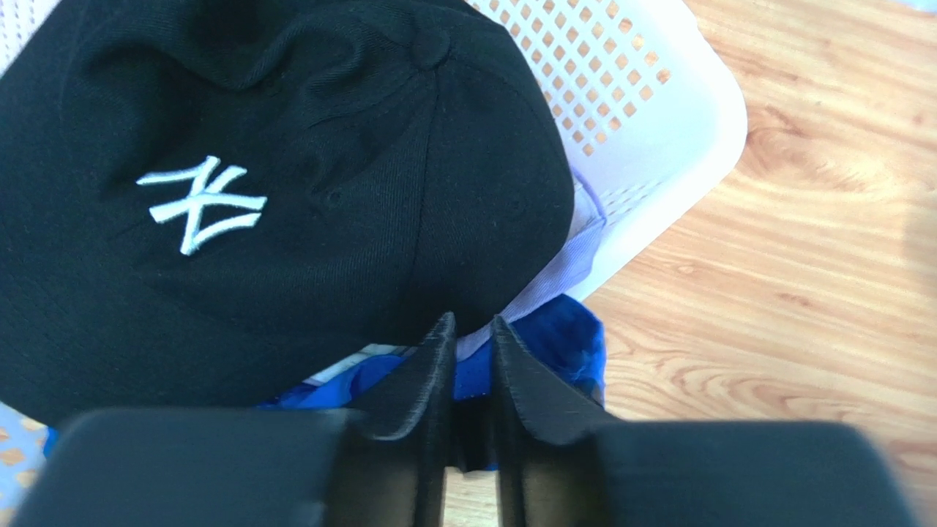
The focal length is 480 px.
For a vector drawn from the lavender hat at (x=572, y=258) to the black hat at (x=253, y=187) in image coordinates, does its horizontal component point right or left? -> Left.
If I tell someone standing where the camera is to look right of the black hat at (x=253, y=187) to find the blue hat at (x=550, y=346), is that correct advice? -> Yes.
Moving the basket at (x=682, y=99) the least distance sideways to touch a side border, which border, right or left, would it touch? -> Right.
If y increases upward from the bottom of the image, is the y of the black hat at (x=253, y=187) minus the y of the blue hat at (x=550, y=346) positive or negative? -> Positive.
